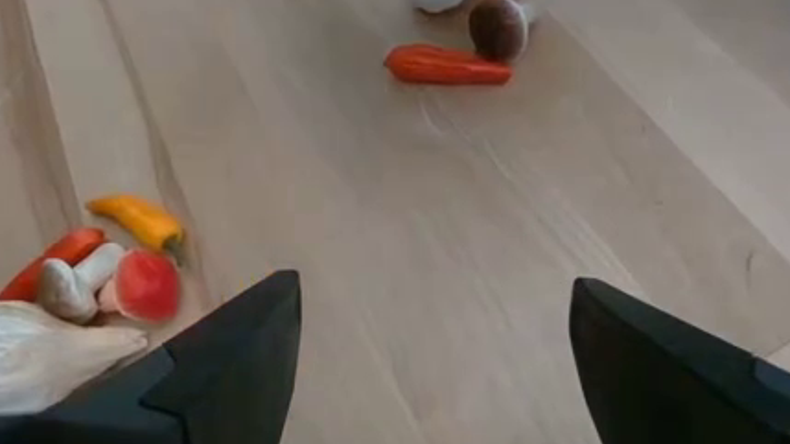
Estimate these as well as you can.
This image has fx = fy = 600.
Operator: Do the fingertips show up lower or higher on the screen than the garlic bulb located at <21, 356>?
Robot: Higher.
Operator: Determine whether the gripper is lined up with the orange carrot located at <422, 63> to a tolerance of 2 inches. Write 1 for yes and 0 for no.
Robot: 1
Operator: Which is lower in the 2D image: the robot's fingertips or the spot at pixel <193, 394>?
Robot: The spot at pixel <193, 394>.
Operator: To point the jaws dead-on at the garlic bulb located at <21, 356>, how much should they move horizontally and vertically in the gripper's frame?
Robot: 13.6 centimetres left and 6.9 centimetres down.
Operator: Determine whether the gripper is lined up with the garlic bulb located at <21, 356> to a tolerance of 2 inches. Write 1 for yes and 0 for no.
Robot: 0
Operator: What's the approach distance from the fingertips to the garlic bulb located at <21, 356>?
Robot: Roughly 7.7 centimetres.
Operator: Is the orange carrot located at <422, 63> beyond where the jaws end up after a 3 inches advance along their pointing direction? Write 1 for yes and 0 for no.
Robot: 1
